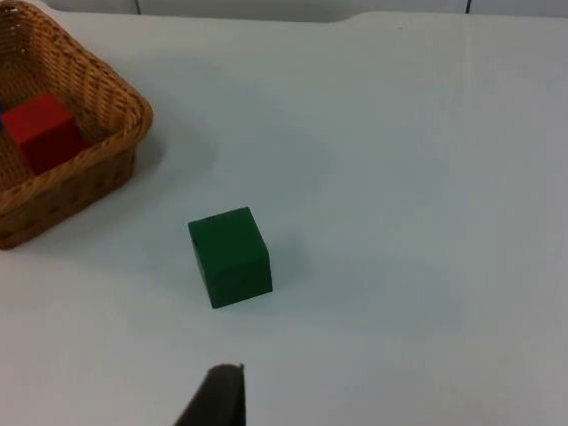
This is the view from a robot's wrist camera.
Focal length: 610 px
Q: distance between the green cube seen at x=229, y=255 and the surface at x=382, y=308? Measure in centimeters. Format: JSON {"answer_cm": 12.1}
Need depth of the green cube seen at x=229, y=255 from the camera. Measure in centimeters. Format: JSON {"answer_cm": 43.3}
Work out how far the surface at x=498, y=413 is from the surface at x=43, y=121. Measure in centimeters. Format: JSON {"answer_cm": 41.6}
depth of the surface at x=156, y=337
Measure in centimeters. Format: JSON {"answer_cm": 44.5}
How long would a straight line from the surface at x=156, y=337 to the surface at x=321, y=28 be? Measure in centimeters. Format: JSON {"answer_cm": 42.8}
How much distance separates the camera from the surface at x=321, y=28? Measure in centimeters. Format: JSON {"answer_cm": 71.6}
